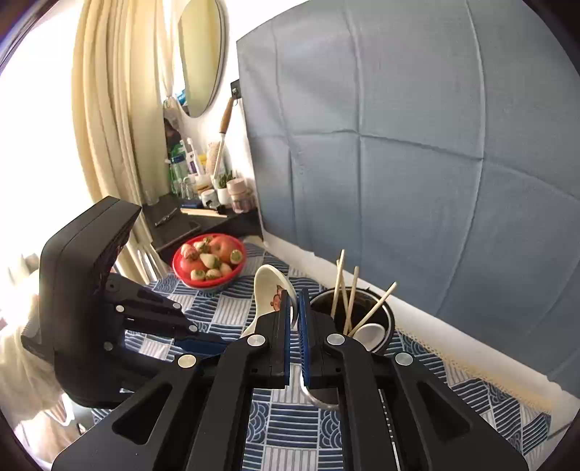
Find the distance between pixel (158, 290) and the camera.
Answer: 51.6 centimetres
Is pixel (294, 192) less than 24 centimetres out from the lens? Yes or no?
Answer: No
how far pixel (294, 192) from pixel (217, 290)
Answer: 29.9 centimetres
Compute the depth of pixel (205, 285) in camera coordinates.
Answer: 44.2 centimetres
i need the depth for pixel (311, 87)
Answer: 35.7 centimetres
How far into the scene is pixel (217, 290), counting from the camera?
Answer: 48.9 centimetres
